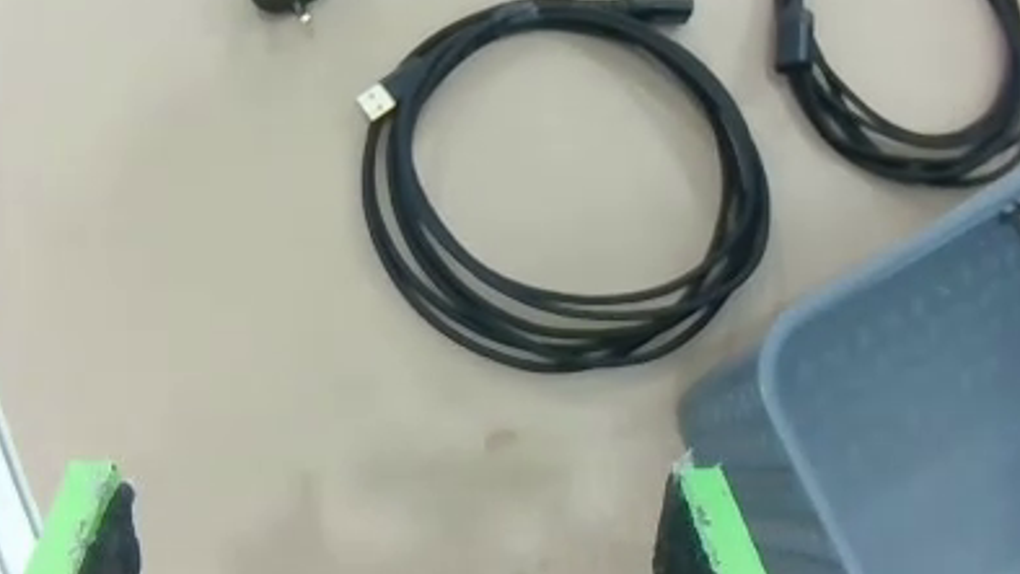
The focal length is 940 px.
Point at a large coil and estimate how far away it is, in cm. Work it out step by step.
Location: (565, 182)
Endpoints: (386, 268), (737, 107)
Apparent span = √((737 - 386)² + (268 - 107)²) = 386 px
True span ≈ 16.7 cm
Distance from the camera = focal length · true span / apparent span = 940 · 16.7 / 386 = 40.7 cm
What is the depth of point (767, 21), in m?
0.437
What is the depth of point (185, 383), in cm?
36.7
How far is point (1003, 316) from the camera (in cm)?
40.3
